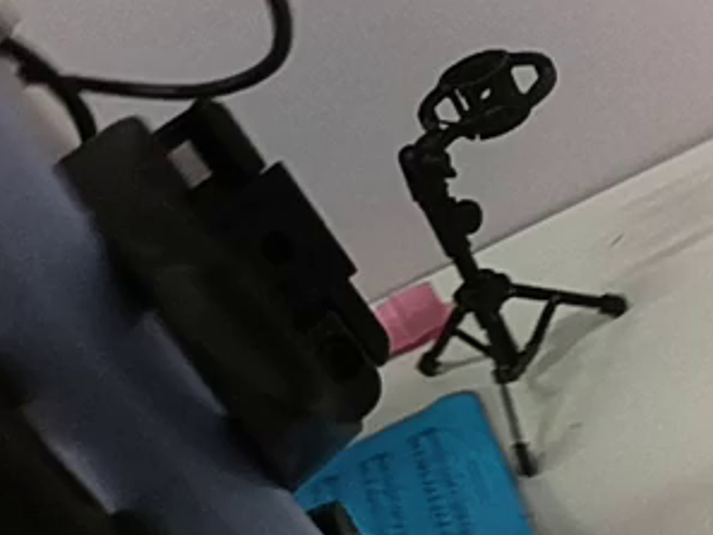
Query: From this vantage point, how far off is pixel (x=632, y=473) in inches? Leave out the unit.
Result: 18.6
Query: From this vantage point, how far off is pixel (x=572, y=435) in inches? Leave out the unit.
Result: 20.8
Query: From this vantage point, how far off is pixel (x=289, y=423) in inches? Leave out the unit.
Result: 3.7
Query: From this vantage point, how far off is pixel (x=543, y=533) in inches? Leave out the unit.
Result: 18.5
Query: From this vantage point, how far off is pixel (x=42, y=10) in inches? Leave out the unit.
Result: 25.7
